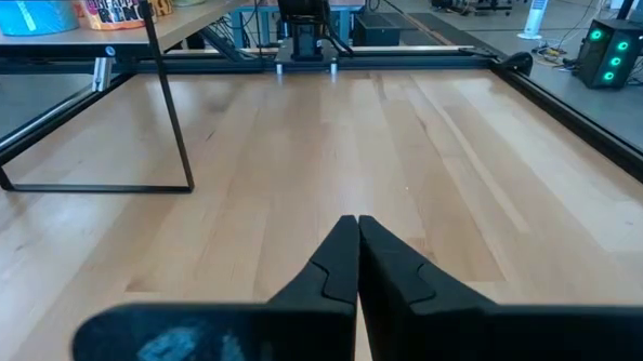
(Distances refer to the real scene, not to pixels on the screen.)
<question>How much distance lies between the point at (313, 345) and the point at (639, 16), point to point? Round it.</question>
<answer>447 cm</answer>
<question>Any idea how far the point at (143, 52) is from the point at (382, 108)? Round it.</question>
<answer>34 cm</answer>
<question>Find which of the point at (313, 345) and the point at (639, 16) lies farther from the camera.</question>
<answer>the point at (639, 16)</answer>
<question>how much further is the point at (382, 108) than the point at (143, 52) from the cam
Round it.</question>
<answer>25 cm</answer>
